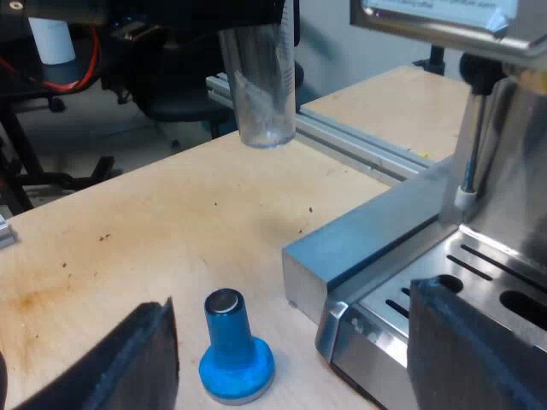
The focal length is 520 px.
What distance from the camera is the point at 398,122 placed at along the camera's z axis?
65.7cm

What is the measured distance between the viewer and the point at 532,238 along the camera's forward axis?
343 mm

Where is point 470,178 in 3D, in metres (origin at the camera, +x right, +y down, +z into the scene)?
(0.128, -0.024, 0.355)

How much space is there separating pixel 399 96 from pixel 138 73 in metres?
0.87

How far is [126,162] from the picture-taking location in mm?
2100

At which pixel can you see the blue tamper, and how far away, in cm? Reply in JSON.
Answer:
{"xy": [235, 350], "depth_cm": 33.1}

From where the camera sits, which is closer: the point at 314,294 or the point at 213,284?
the point at 314,294

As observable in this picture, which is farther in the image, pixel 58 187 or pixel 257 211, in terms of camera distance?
pixel 58 187

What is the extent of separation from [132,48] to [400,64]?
0.70 metres

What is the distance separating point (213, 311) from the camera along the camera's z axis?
1.037 ft

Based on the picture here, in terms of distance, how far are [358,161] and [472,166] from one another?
0.22 metres

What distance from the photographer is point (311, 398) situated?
0.34 metres

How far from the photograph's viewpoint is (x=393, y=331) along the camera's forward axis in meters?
0.31

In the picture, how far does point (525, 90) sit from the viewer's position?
0.31 m

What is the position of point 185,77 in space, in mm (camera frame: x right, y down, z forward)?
(-249, -356, 1361)

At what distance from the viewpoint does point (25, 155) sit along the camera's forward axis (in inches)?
71.98

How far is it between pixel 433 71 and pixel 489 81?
710 mm

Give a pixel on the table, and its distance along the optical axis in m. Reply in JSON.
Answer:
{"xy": [128, 248], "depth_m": 0.486}

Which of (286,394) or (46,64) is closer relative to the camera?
(286,394)
